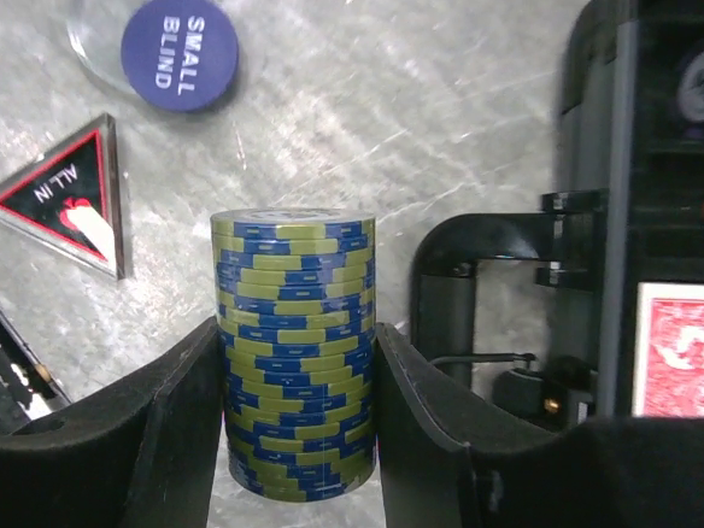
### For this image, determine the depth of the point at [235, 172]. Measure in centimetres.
22.4

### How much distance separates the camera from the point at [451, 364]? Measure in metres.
0.209

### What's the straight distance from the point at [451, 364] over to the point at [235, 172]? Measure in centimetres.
12.0

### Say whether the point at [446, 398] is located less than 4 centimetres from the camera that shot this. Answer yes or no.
no

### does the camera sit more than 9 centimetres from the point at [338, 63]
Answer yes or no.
yes

